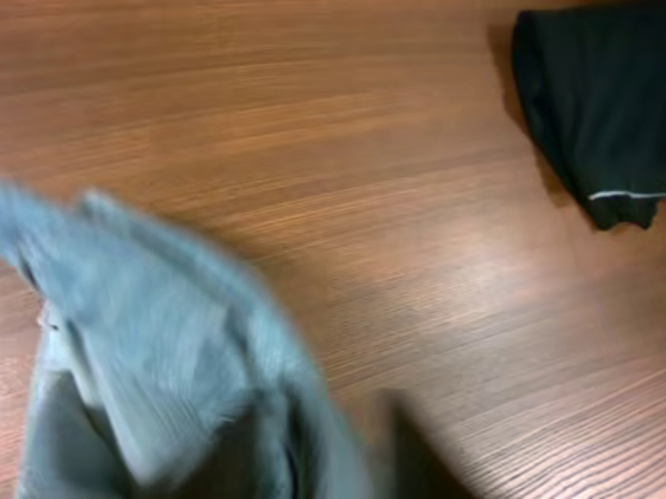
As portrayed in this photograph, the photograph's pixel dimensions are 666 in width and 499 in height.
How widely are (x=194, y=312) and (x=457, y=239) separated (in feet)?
0.846

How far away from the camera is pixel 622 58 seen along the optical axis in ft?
1.621

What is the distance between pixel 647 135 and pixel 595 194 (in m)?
0.110

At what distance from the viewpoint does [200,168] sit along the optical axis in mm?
381

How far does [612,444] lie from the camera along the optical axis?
1.500 ft

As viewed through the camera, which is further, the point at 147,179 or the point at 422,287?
the point at 422,287

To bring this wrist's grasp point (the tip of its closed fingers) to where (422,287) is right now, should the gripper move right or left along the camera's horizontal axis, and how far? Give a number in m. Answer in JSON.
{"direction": "right", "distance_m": 0.086}

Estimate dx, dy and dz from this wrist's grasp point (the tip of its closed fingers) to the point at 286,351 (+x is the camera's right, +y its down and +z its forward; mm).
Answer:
(-36, 49, 273)

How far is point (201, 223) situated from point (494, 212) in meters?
0.290

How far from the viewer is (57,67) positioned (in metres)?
0.360

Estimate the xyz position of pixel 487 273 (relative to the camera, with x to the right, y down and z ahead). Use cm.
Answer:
(15.3, 2.4, 44.8)

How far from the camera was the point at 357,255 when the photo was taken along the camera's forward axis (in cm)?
40.9

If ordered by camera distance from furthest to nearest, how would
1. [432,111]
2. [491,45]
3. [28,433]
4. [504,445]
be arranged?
[491,45] → [432,111] → [504,445] → [28,433]

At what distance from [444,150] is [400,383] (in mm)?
234

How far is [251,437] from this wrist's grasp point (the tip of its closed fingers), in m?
0.026

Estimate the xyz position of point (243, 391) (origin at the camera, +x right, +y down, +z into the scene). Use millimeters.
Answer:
(-70, 111, 351)

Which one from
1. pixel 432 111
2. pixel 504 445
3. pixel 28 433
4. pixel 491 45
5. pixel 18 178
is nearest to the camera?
pixel 28 433

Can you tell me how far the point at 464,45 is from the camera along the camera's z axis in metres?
0.494

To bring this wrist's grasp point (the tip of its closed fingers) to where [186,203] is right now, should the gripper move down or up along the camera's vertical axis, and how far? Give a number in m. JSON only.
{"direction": "up", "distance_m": 0.072}

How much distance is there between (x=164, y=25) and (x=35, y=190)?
180 millimetres

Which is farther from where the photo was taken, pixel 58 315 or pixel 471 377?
pixel 471 377

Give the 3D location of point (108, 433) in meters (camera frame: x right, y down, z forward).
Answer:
(-0.158, 0.130, 0.314)

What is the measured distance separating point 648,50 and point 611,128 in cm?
10.9

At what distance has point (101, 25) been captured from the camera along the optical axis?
0.377 m

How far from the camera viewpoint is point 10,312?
319mm

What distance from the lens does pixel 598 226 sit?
0.498 metres
